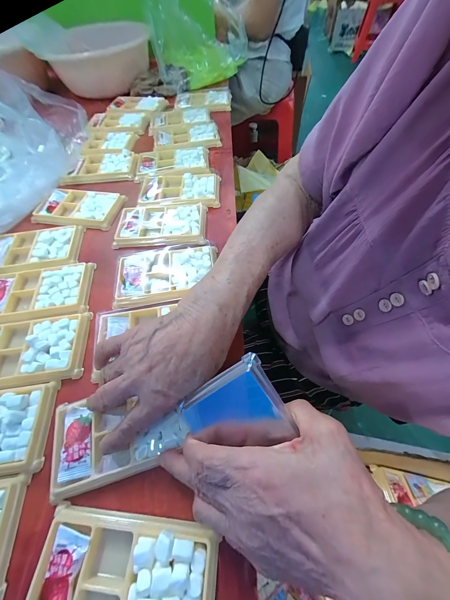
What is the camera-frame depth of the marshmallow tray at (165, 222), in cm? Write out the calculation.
Opposite edges: (117, 228), (206, 222)
Physical size across the view: about 13.6 cm
Size in the image = sqrt((206 - 117)^2 + (228 - 222)^2) = 89 px
Focal length: about 240 px
Distance from the camera = focal length * physical size / size in the image = 240 * 13.6 / 89 = 36.7 cm
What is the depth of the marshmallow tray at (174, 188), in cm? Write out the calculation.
Opposite edges: (141, 186), (219, 190)
Physical size across the view: about 13.2 cm
Size in the image = sqrt((219 - 141)^2 + (190 - 186)^2) = 78 px
Distance from the camera = focal length * physical size / size in the image = 240 * 13.2 / 78 = 40.6 cm
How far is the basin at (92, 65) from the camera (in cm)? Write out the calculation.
Opposite edges: (47, 58), (149, 59)
Physical size across the view: about 25.6 cm
Size in the image = sqrt((149 - 47)^2 + (59 - 58)^2) = 102 px
Distance from the camera = focal length * physical size / size in the image = 240 * 25.6 / 102 = 60.2 cm
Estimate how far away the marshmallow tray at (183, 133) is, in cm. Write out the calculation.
Opposite edges: (153, 137), (219, 134)
Physical size across the view: about 13.8 cm
Size in the image = sqrt((219 - 153)^2 + (137 - 134)^2) = 66 px
Distance from the camera = focal length * physical size / size in the image = 240 * 13.8 / 66 = 50.2 cm
